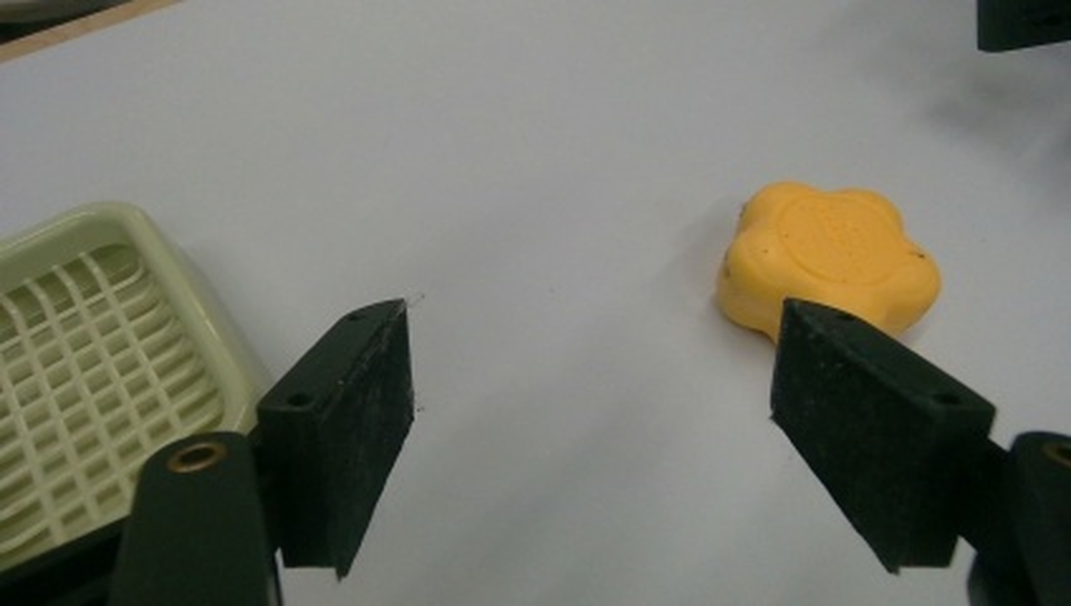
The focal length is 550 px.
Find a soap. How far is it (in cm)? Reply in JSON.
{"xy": [827, 253], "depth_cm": 16.7}
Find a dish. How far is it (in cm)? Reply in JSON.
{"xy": [89, 367], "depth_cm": 17.5}
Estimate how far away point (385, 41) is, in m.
0.297
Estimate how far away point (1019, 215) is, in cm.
22.1
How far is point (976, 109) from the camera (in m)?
0.257
